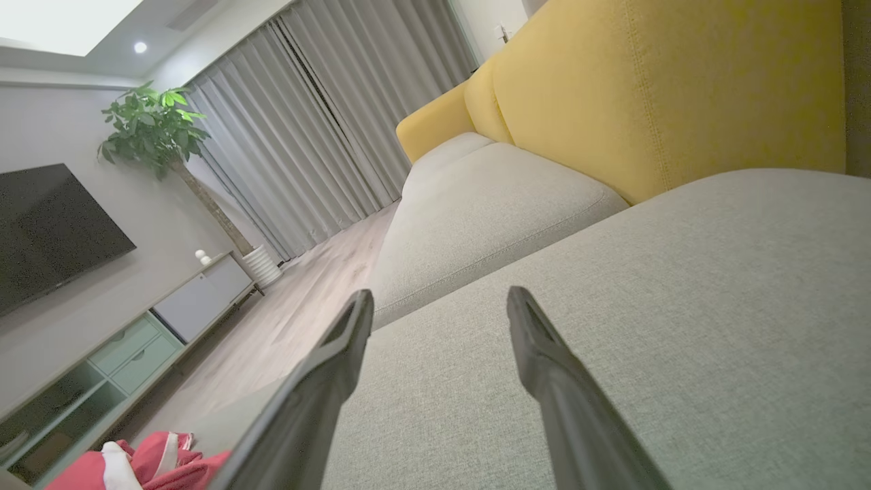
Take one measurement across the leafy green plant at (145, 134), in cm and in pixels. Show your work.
Physical size: about 75.0 cm
Opposite edges: (104, 157), (190, 110)
Size in the image = sqrt((190 - 104)^2 + (157 - 110)^2) = 98 px
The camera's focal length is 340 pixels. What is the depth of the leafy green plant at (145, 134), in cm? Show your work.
Depth = focal length * physical size / size in the image = 340 * 75.0 / 98 = 260.2 cm
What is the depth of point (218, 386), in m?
1.710
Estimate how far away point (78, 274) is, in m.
1.948
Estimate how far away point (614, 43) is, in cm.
46.1
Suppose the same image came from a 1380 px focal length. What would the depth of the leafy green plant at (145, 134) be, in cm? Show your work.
Depth = focal length * physical size / size in the image = 1380 * 75.0 / 98 = 1056.1 cm
